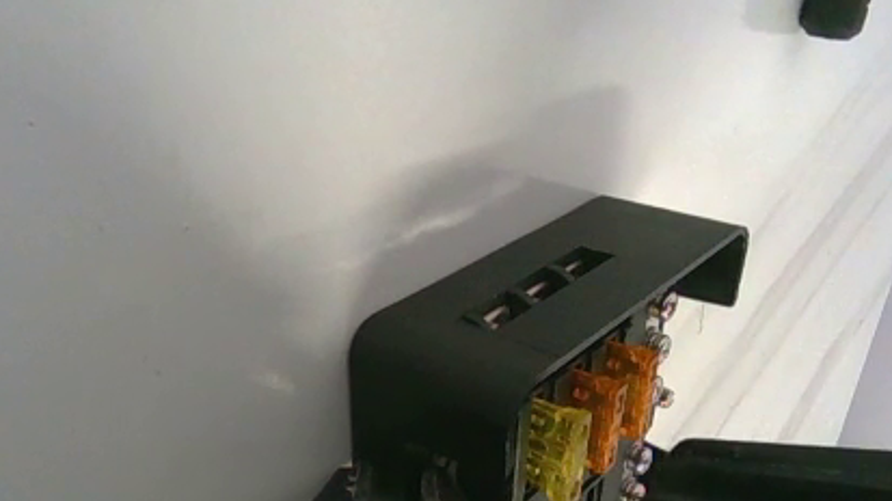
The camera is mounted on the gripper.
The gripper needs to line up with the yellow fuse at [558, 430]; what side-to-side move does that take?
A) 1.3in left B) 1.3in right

B) 1.3in right

